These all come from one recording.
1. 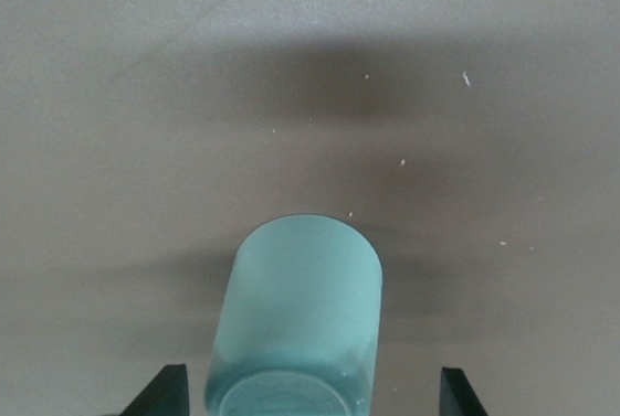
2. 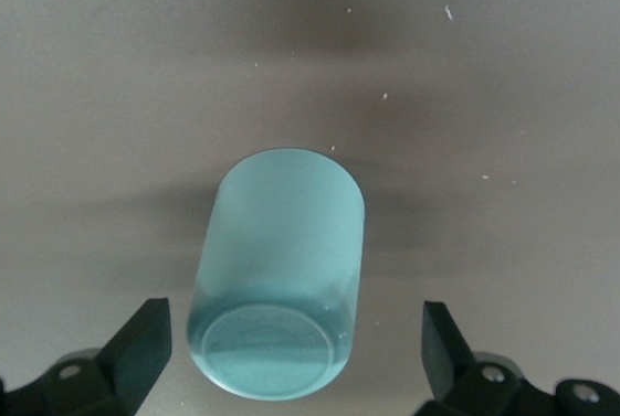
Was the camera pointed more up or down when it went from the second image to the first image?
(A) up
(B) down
A

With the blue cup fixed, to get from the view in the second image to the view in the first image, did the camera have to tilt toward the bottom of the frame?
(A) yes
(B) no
B

